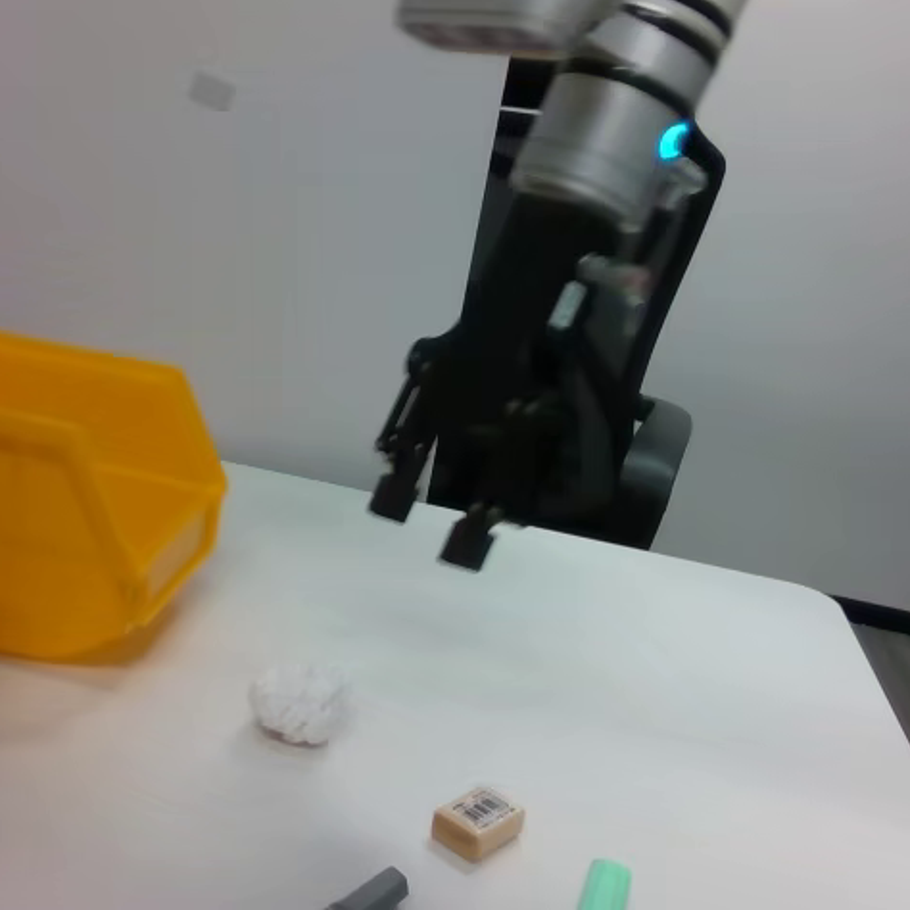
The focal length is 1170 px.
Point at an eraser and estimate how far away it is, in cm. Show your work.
Pixel: (480, 822)
Edges: (444, 844), (509, 802)
Size in pixels = √((509 − 444)² + (844 − 802)²) = 77 px
True size ≈ 3.2 cm
Distance from the camera = focal length × true size / size in pixels = 1170 × 3.2 / 77 = 48.6 cm
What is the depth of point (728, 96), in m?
2.400
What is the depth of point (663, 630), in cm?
68.7
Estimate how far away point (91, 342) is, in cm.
87.7
